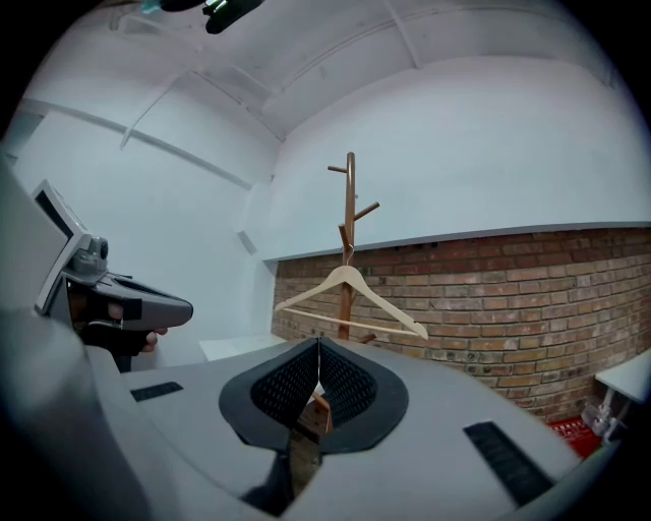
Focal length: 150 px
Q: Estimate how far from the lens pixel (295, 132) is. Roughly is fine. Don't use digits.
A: One thousand four hundred ninety-six millimetres.
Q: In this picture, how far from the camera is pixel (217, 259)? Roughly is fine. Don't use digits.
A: One thousand thirty-nine millimetres.
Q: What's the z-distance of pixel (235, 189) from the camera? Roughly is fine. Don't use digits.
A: One thousand one hundred fifty-seven millimetres.
